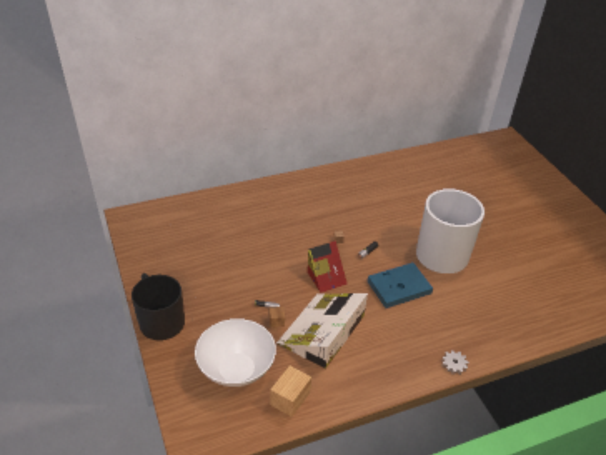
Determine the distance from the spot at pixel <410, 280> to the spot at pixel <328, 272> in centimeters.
Approximately 15cm.
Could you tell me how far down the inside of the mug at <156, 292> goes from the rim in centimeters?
Approximately 7cm.
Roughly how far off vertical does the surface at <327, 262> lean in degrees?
Approximately 43 deg.
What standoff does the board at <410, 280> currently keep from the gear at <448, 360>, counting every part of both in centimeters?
Approximately 13cm.
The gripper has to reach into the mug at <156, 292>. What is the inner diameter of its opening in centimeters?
Approximately 8cm.
